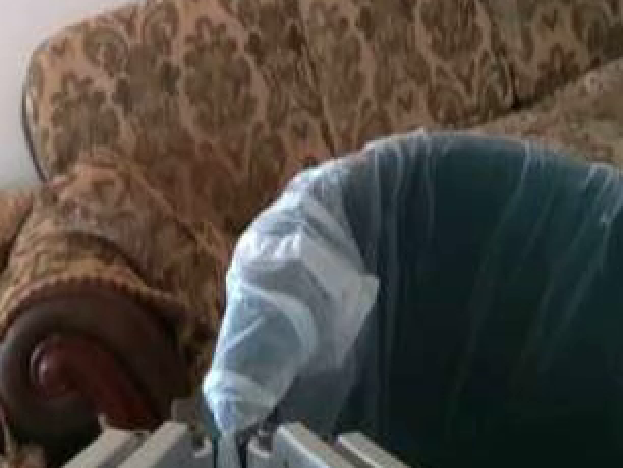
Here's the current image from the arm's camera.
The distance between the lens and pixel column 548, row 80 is 195.0 centimetres.
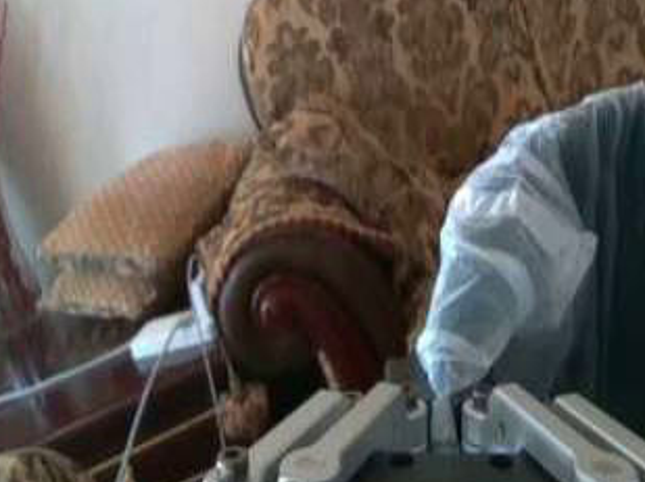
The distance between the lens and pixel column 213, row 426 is 140.7 centimetres.
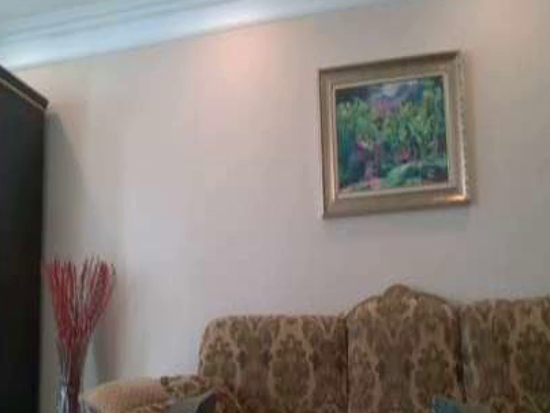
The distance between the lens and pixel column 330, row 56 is 265.1 centimetres.
